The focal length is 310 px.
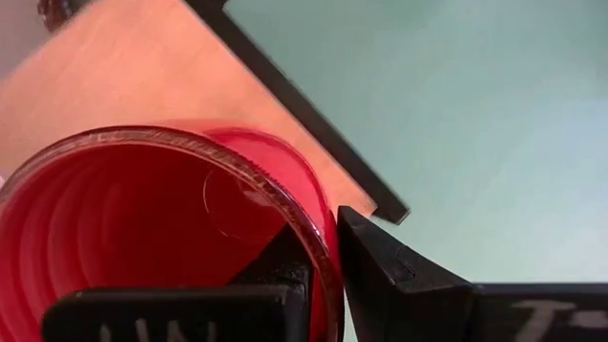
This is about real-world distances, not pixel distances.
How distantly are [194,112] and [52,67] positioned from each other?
0.076m

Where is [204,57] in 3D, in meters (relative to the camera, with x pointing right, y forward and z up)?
(-0.056, 0.174, 0.064)

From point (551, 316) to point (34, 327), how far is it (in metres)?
0.138

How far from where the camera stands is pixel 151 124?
17.2 centimetres

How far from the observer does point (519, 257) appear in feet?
1.254

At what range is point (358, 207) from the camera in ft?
0.635

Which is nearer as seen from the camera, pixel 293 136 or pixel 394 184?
pixel 293 136

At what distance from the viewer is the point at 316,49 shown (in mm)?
336

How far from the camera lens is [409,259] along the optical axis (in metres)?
0.067

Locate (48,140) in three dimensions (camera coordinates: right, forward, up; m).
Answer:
(-0.137, 0.164, 0.016)

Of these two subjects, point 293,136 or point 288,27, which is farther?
point 288,27

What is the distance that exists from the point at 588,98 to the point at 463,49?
0.180 metres

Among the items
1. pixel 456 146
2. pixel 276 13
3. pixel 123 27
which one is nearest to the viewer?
pixel 123 27

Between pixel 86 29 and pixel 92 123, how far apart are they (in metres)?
0.050

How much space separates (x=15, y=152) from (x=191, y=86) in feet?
0.318

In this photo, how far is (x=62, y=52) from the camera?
6.43 inches

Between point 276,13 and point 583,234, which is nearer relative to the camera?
point 276,13

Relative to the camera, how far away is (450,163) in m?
0.364

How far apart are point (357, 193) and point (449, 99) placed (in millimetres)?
238

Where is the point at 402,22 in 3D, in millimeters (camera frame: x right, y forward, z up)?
(111, 350, 167)

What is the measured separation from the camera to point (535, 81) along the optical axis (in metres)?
0.378

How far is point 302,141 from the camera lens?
0.608 ft

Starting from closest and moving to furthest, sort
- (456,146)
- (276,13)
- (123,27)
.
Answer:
(123,27), (276,13), (456,146)
